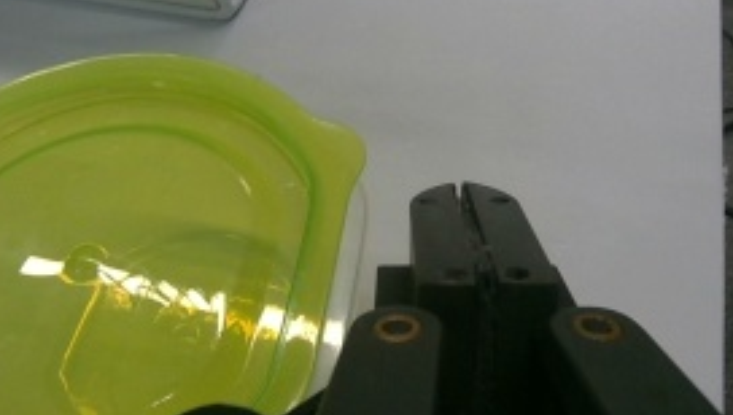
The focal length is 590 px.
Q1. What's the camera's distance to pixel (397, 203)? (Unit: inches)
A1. 7.5 in

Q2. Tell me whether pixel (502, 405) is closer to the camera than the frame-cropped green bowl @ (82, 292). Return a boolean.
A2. True

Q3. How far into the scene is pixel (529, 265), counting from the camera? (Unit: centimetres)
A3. 8.1 cm

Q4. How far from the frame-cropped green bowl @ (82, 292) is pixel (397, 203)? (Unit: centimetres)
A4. 9.5 cm

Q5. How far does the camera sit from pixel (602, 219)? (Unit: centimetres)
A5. 18.0 cm

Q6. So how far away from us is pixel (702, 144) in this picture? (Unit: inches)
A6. 7.4 in

